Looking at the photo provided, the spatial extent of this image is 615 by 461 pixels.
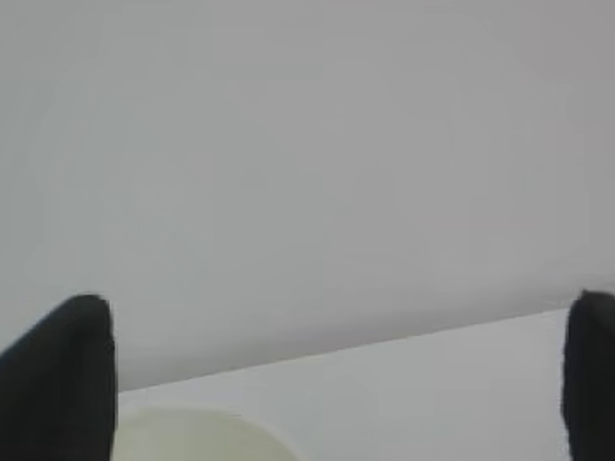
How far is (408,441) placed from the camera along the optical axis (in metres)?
0.432

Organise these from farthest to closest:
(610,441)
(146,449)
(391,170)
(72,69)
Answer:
(391,170) > (72,69) > (146,449) > (610,441)

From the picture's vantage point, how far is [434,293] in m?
0.511

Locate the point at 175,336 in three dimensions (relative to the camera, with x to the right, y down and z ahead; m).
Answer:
(-0.071, 0.057, 0.466)

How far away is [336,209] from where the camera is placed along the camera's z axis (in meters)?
0.453

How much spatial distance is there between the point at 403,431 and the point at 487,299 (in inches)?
4.91

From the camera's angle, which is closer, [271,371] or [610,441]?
[610,441]

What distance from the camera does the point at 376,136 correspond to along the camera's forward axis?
0.434 meters

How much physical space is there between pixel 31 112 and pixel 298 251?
161 mm

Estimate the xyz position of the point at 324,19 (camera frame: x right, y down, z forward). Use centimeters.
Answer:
(0.8, -9.9, 38.8)

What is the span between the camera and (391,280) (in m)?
0.494

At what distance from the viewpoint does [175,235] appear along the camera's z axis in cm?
43.0

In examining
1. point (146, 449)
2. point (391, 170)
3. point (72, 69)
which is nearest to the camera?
point (146, 449)

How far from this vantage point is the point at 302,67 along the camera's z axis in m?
0.399

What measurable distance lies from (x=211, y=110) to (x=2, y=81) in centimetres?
9.3

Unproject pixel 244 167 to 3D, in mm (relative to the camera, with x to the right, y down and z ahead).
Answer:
(-32, -32, 420)

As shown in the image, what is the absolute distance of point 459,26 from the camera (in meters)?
0.413

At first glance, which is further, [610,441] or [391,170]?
[391,170]

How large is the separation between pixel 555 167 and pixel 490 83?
78 mm

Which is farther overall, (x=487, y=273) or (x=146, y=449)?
(x=487, y=273)

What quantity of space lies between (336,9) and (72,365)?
314 mm

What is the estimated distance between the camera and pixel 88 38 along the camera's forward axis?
359 millimetres

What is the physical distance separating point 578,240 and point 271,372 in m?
0.207
